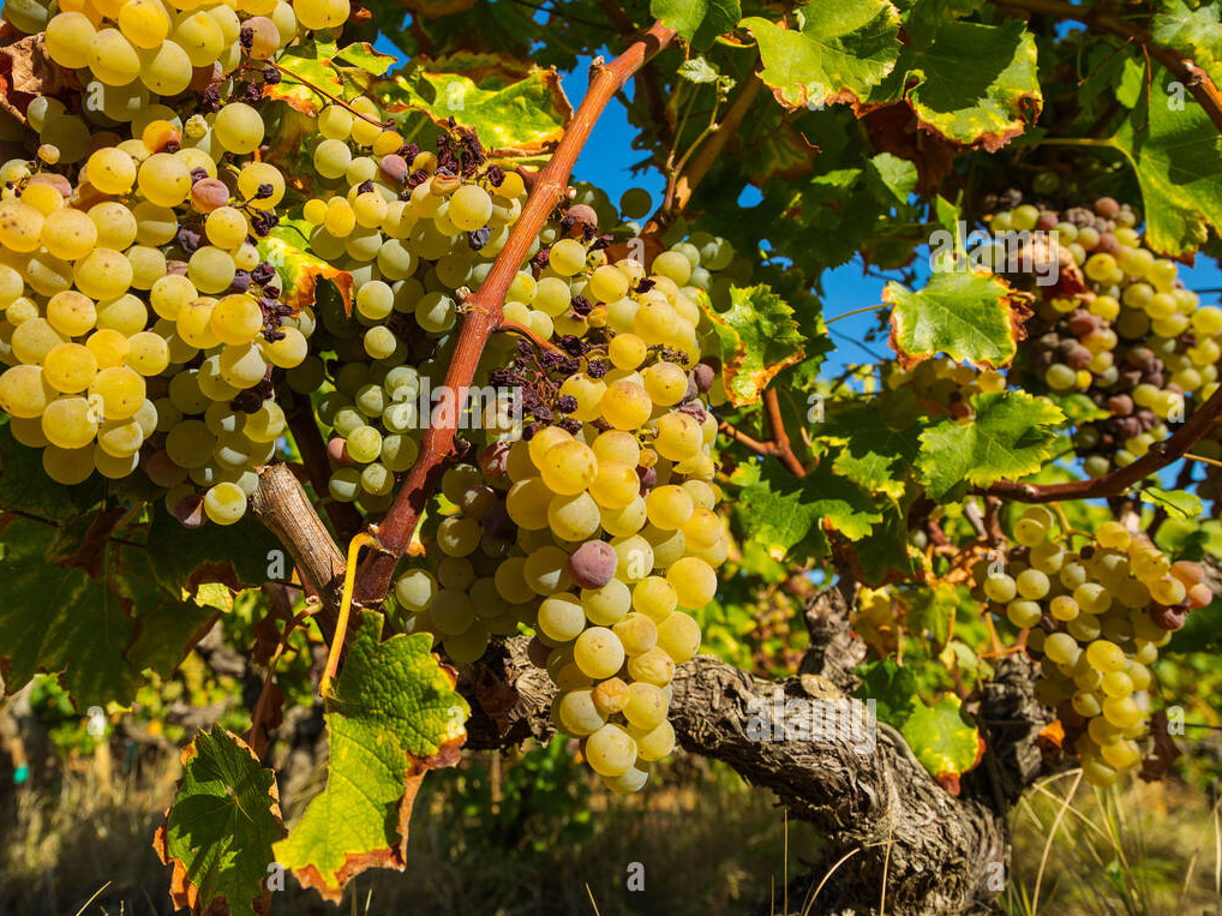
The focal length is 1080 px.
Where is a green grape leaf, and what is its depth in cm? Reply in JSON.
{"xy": [373, 758], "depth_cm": 33.4}
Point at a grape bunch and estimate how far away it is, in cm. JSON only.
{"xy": [587, 495], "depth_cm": 34.0}
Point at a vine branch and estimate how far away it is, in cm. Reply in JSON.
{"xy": [504, 271], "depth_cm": 35.8}
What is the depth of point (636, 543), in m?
0.362
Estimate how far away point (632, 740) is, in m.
0.356
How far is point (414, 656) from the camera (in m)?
0.331
